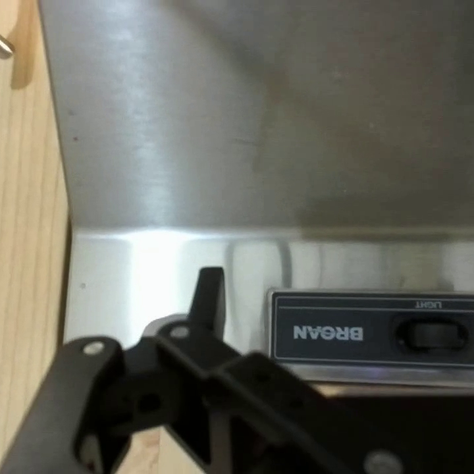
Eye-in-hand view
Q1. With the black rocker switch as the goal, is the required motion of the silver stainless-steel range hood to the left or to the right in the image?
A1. right

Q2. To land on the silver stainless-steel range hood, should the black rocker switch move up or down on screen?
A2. up

